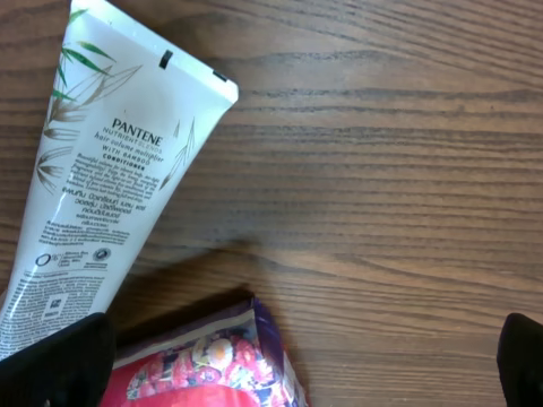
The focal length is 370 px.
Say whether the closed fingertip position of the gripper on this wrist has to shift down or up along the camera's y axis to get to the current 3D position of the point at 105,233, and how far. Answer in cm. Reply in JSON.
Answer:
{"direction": "up", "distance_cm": 2.0}

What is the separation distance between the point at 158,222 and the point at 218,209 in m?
0.034

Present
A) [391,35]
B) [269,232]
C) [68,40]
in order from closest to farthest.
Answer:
[68,40] < [391,35] < [269,232]

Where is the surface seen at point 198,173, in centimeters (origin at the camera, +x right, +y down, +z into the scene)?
(-3.9, -1.6, 20.2)

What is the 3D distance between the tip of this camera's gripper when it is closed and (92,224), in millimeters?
114

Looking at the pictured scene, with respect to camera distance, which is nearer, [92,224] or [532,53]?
[92,224]

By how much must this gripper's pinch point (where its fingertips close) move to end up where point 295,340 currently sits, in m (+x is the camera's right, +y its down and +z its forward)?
(0.010, 0.059, 0.152)

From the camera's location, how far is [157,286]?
0.730ft

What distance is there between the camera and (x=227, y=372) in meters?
0.182

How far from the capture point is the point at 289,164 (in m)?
0.205

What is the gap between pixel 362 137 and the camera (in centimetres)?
20.4

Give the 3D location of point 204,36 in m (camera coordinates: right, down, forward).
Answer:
(-0.032, -0.081, 0.180)

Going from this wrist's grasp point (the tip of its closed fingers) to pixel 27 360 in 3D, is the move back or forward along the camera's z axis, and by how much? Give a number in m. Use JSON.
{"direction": "back", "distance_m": 0.022}

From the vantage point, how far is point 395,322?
0.251 m

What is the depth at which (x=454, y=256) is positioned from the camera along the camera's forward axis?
0.777ft

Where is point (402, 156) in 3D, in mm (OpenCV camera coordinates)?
(77, -28, 210)

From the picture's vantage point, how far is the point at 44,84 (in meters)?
0.181

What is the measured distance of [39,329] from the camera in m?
0.176

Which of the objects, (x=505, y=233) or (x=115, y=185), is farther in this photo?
(x=505, y=233)

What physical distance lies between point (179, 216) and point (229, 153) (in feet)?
0.150

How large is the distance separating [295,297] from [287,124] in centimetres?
11.0

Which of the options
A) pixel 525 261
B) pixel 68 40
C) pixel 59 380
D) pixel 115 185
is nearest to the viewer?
pixel 59 380

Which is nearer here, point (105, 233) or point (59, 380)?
point (59, 380)

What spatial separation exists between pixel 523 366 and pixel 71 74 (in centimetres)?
17.1

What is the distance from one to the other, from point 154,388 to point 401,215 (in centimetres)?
16.5

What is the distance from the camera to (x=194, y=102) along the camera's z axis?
0.570 feet

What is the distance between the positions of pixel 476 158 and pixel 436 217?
4.3 cm
